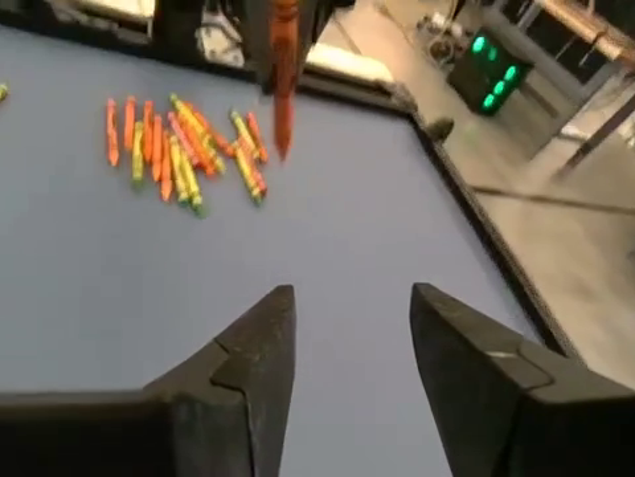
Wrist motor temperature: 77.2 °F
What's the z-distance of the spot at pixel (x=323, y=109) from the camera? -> 60.4 cm
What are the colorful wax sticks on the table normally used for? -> Drawing and coloring
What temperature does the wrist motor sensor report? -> The wrist motor sensor reports 77.2 °F.
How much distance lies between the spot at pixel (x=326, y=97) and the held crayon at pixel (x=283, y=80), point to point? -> 48.0 cm
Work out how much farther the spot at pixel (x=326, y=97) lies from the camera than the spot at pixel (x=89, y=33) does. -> 14.7 cm
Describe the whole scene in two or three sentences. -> A gray tabletop with a dark raised edge has a loose group of orange and yellow crayons near its far side, and another orange one hangs blurred above the table. Two dark gripper fingers reach in from the bottom of the view. Beyond the table is a pale floor with a dark device showing glowing green lights.
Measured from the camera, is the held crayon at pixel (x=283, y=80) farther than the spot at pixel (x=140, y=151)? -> no
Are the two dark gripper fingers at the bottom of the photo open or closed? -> Open, with a gap between them
